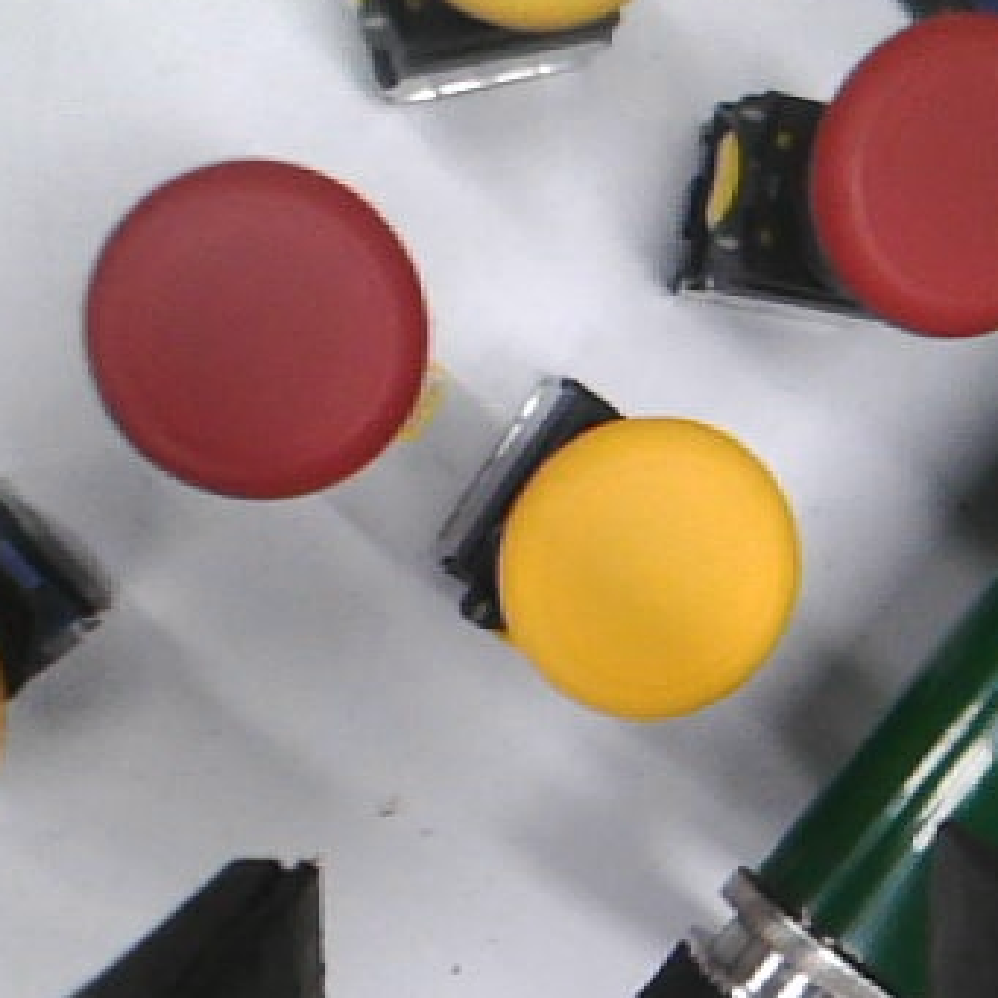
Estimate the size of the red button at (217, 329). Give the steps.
Actual size ≈ 3.8 cm
Endpoints: (86, 329), (425, 329)
Size in pixels = 425 - 86 = 339 px
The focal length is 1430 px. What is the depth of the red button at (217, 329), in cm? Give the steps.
Depth = focal length * actual size / size in pixels = 1430 * 3.8 / 339 = 16.0 cm
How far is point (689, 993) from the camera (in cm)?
20.2
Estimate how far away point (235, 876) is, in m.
0.12
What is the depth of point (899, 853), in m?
0.20
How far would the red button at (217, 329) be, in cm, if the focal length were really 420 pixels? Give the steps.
Depth = focal length * actual size / size in pixels = 420 * 3.8 / 339 = 4.7 cm
